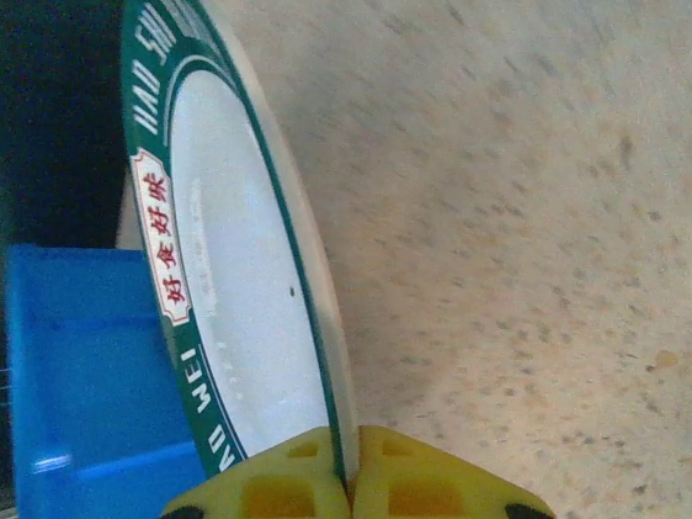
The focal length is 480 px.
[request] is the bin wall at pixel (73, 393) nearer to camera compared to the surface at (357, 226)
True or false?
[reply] false
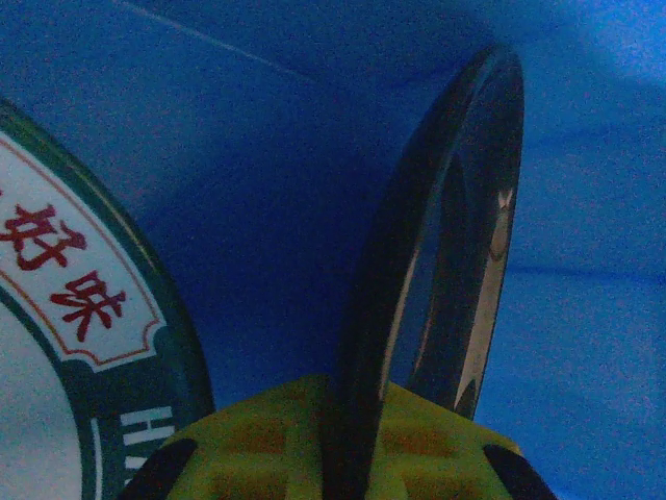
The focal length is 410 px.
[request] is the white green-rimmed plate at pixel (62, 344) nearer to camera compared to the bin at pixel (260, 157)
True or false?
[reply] true
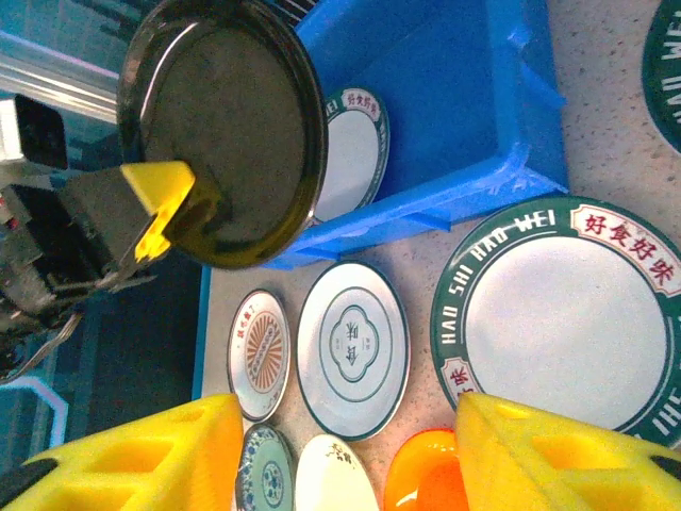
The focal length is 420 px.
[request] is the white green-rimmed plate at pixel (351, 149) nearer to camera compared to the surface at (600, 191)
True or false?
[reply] false
